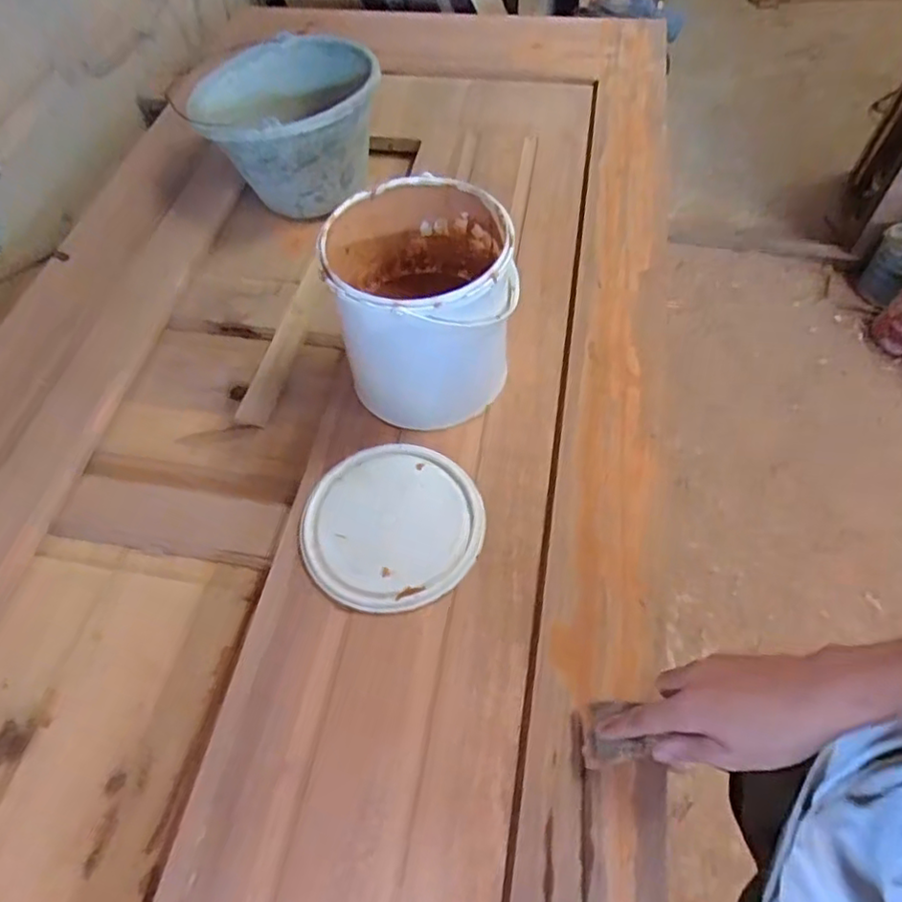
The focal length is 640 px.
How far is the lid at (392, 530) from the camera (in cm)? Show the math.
Edges: (298, 532), (485, 531)
True span: about 18.1 cm
Span in the image = sqrt((485 - 298)^2 + (532 - 531)^2) = 187 px
Depth = focal length * true span / span in the image = 640 * 18.1 / 187 = 61.9 cm
